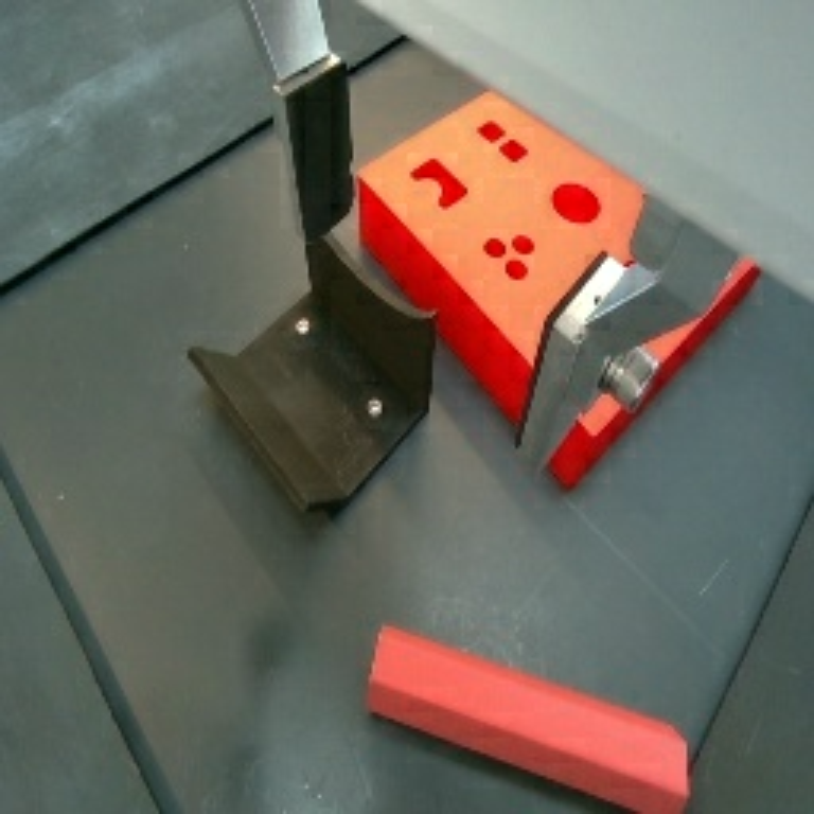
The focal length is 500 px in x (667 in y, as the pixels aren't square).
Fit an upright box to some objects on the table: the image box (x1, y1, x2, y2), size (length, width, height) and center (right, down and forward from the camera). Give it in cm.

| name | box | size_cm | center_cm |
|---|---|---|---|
| black plastic holder | [188, 238, 436, 509] | [11.7, 10.6, 5.9] | [-6.2, -1.7, 31.9] |

